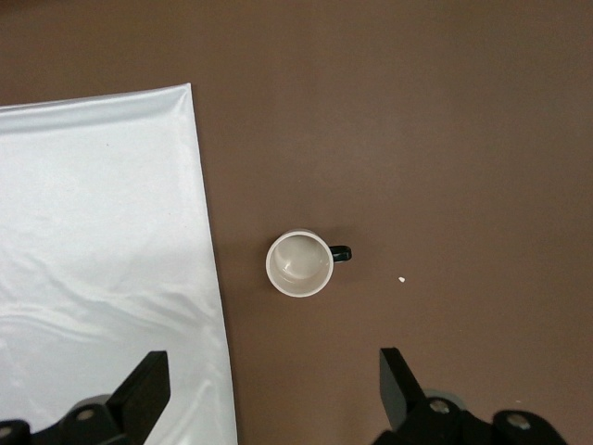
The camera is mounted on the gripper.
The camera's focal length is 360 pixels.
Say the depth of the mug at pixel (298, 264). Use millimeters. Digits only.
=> 591
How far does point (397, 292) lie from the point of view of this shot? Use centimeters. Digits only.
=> 59.6
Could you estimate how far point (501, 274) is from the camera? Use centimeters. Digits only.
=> 59.1
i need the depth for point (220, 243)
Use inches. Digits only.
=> 23.3
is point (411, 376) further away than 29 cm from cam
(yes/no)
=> No.
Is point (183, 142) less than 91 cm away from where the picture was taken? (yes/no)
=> Yes.
